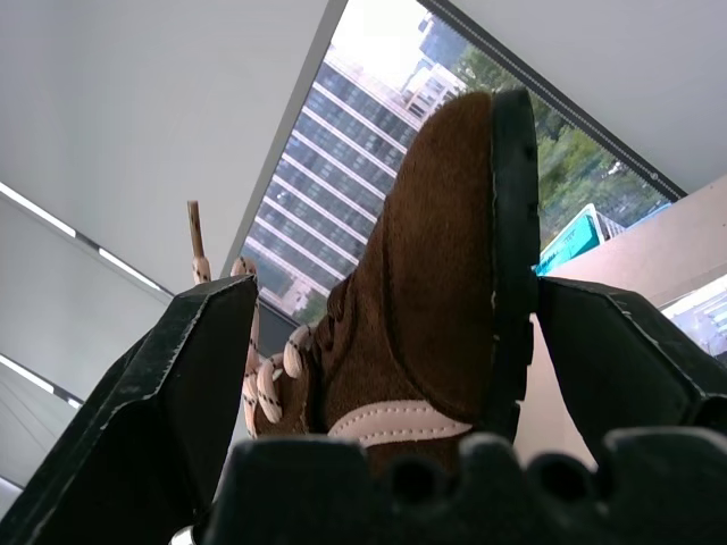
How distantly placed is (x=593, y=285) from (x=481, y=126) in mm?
40

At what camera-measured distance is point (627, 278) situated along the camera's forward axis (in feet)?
1.82

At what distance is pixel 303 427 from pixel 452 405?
0.173 feet

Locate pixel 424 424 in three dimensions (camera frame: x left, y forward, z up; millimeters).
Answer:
(-16, 109, -37)

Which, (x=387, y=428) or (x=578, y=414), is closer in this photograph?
(x=578, y=414)

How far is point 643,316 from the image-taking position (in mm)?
71

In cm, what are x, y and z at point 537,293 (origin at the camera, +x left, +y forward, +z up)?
(-3.8, 9.4, -0.4)

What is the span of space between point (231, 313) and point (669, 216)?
2.062 ft

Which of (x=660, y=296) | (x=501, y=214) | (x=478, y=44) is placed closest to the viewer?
(x=501, y=214)

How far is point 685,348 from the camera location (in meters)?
0.06

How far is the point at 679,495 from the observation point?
0.05 metres

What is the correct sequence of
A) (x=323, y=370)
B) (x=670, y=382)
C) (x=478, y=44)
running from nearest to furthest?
(x=670, y=382)
(x=323, y=370)
(x=478, y=44)

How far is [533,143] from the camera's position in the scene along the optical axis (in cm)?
9.3

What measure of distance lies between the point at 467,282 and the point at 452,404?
1.18 inches

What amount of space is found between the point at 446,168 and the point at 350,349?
0.181 feet

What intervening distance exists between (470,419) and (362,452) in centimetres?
6.0

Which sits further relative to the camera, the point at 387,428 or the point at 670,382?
the point at 387,428

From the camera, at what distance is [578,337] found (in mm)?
82

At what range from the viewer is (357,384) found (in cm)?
12.2

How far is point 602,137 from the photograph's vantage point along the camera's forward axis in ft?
2.62

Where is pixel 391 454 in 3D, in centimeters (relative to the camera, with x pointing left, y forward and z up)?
(-0.8, 11.3, -4.6)

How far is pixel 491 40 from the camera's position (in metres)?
0.78

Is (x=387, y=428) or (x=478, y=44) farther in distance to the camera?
(x=478, y=44)
